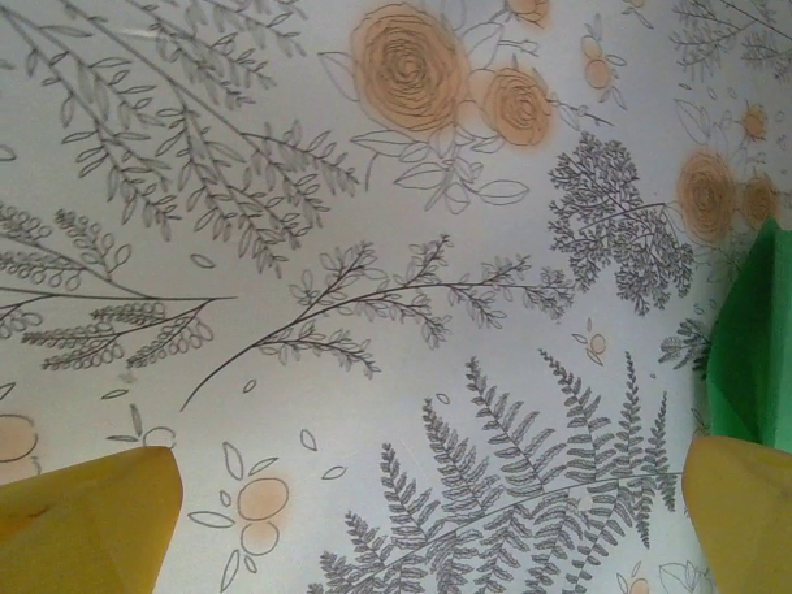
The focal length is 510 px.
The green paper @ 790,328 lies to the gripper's right.
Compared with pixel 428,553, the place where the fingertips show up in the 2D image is higher.
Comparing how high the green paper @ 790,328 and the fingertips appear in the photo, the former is higher.
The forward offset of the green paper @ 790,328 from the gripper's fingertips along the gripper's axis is 9 cm.
